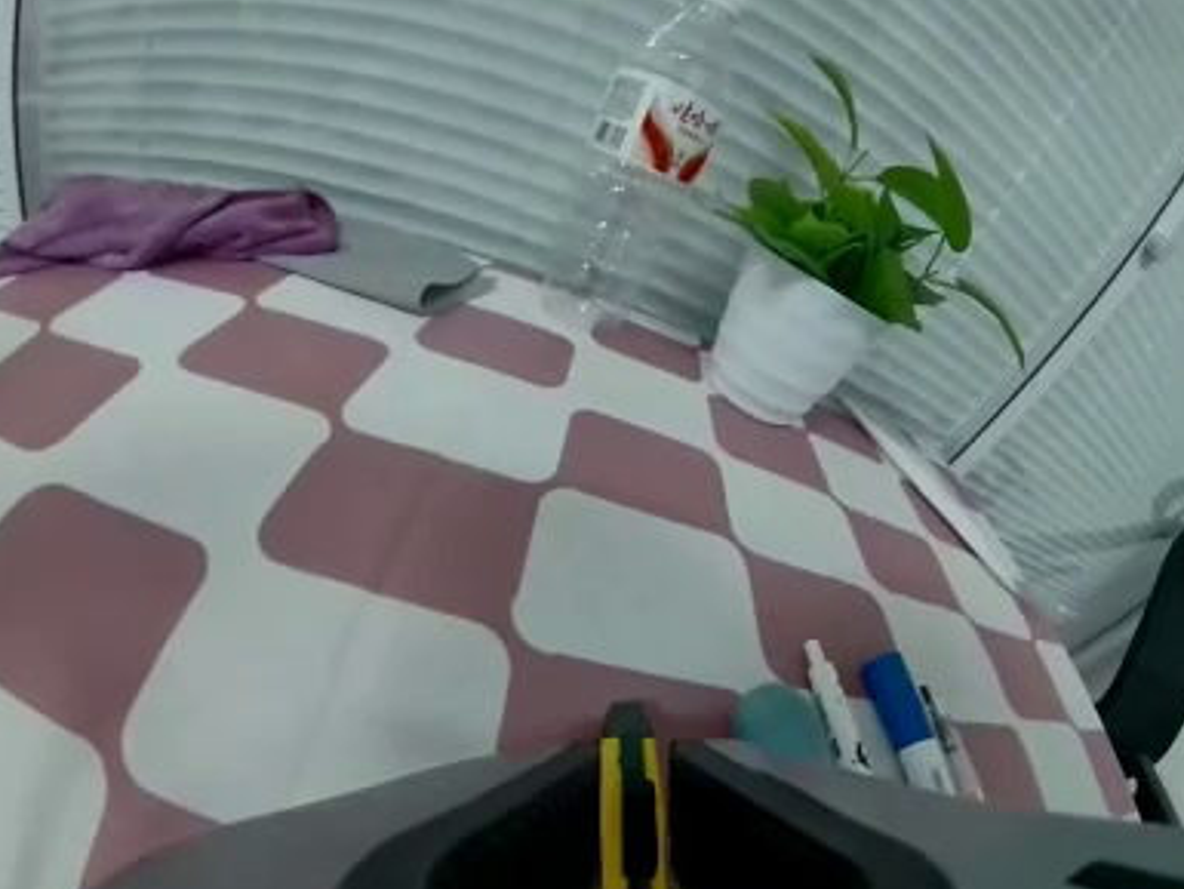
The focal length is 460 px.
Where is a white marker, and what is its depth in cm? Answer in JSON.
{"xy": [841, 705], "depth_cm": 15.3}
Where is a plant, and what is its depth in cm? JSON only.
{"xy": [859, 238], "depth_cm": 21.2}
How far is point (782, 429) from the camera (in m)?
0.316
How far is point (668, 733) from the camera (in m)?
0.133
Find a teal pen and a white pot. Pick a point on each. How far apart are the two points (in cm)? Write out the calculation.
Teal pen: pixel (782, 724), depth ≈ 13.0 cm
White pot: pixel (788, 342), depth ≈ 26.2 cm
Difference across the image ≈ 17.4 cm
Depth difference = 26.2 - 13.0 = 13.2 cm
Total distance = √(difference across the image² + depth difference²) = √(17.4² + 13.2²) = 21.8 cm
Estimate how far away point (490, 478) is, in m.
0.176
